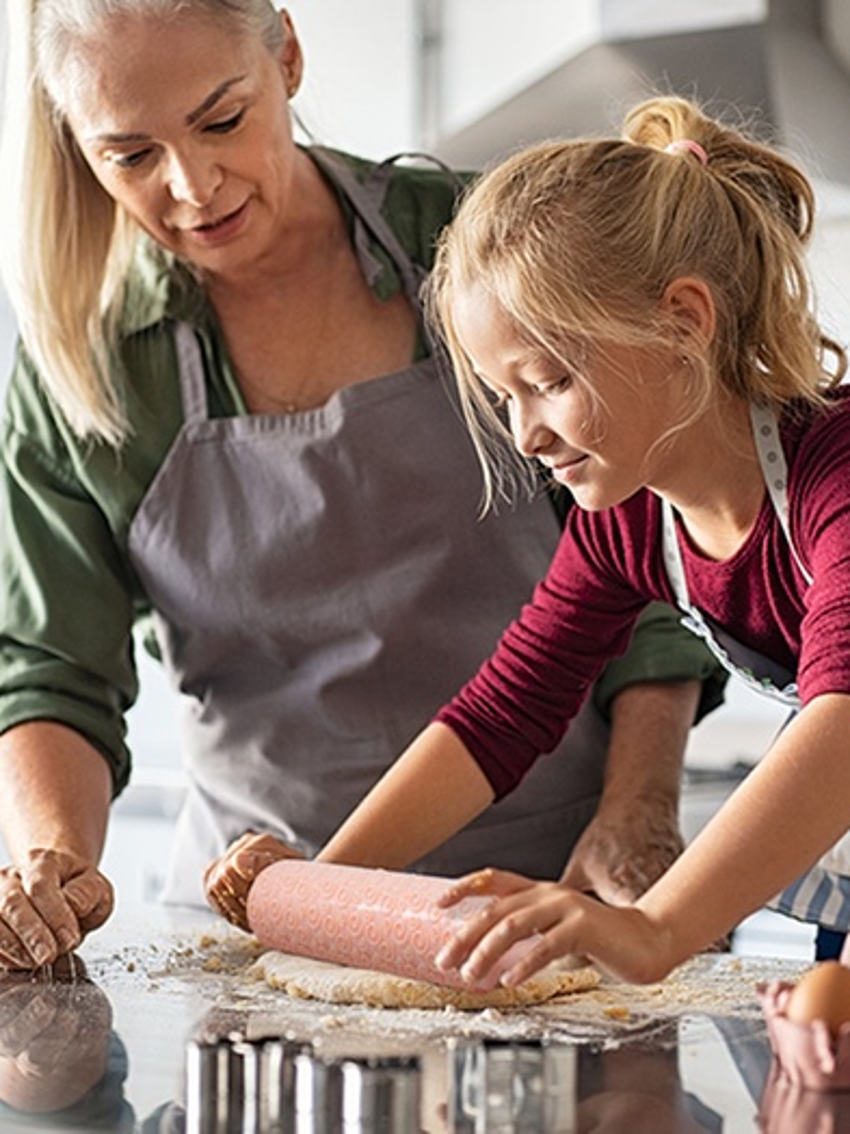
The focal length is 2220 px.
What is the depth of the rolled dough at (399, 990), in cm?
124.4
